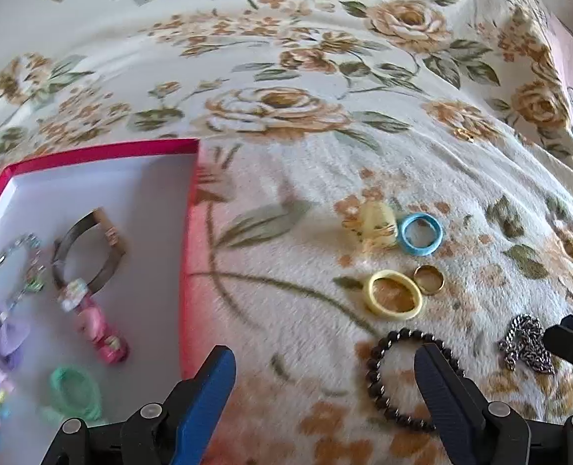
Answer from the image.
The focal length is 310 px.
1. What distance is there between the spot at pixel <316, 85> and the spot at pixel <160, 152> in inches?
8.4
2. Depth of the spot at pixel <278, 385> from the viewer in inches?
5.7
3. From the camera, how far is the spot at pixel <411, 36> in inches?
18.7
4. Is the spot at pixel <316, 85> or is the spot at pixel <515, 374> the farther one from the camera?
spot at pixel <316, 85>
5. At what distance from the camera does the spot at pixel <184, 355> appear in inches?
5.2
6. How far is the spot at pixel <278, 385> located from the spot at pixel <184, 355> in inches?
2.0
